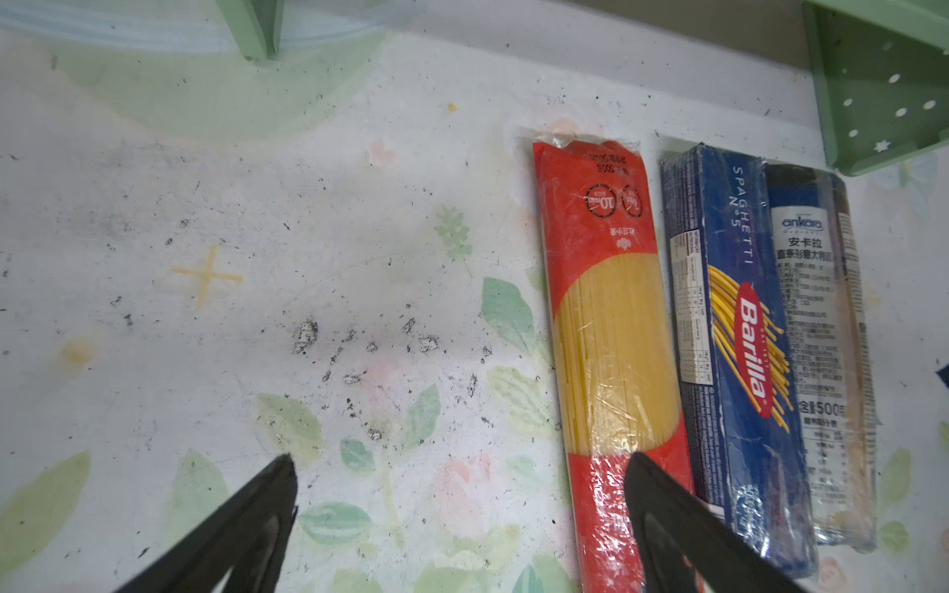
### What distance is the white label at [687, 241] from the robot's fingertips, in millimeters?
Distance is 226 millimeters.

